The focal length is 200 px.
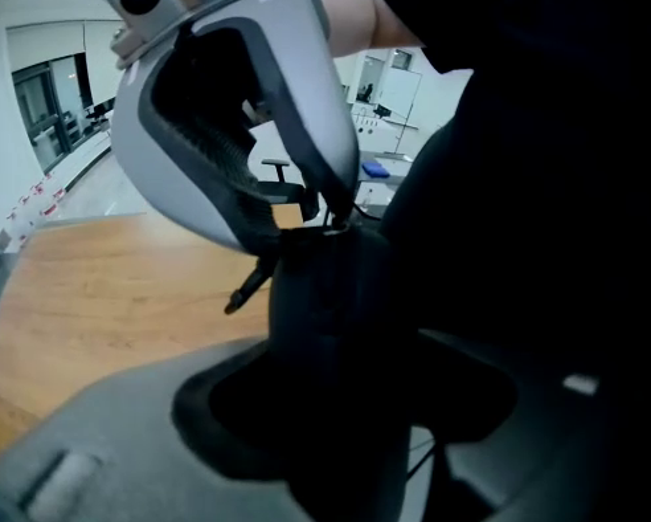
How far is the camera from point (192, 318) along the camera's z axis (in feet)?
1.177

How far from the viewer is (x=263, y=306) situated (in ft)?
1.311

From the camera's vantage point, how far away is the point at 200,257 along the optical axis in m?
0.455

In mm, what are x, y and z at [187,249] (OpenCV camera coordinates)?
(-355, -21, 464)

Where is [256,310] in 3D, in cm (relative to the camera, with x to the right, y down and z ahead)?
(-13.9, 10.1, 39.2)

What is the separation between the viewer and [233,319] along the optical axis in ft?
1.220

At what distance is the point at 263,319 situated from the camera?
15.03 inches

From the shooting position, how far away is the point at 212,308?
1.248 feet

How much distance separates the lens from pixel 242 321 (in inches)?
14.72

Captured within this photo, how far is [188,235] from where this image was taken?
49.7 cm
